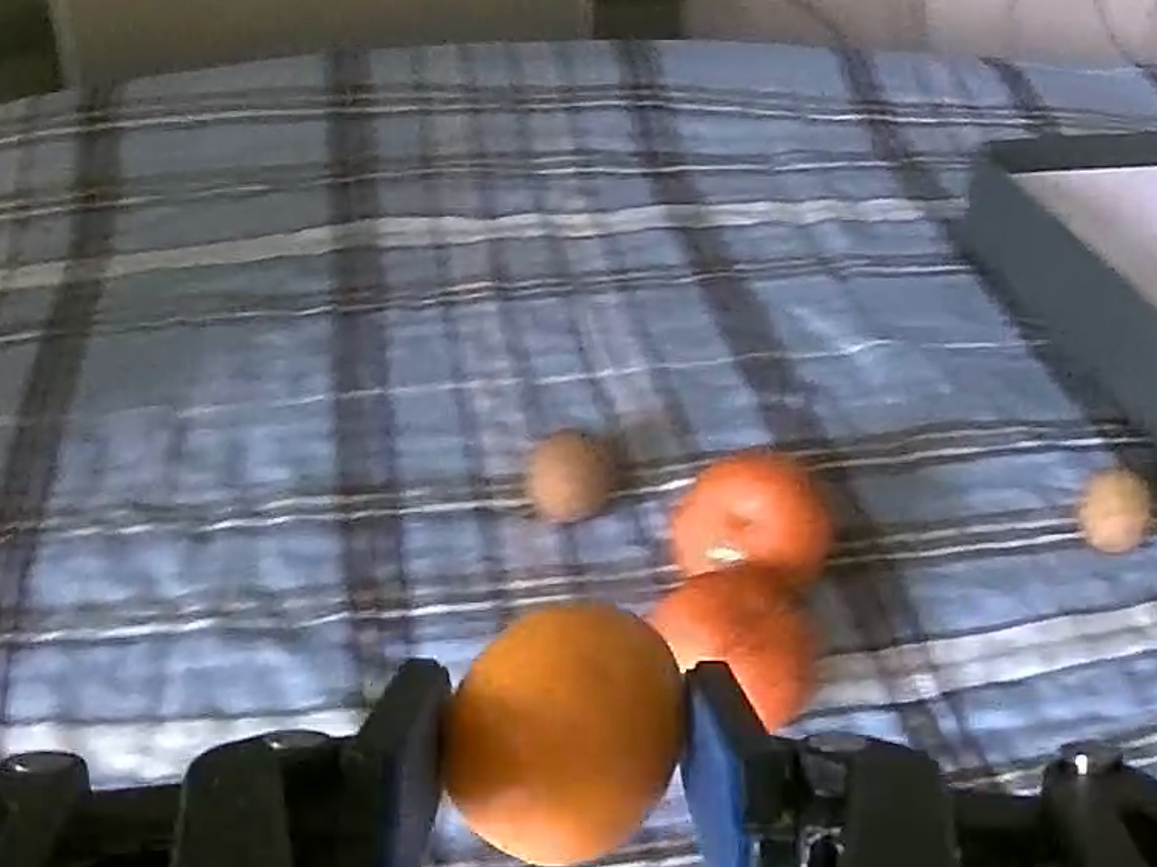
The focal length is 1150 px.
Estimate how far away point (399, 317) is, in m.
0.39
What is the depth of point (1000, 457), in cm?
32.9
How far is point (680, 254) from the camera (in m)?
0.41
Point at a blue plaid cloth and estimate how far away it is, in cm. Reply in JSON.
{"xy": [120, 423], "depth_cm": 34.3}
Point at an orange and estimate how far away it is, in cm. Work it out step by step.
Location: (565, 721)
Edge pixels: (504, 851), (624, 611)
Size in pixels = √((624 - 504)² + (851 - 611)²) = 268 px
Actual size ≈ 3.4 cm
Distance = focal length · actual size / size in pixels = 1150 · 3.4 / 268 = 14.6 cm
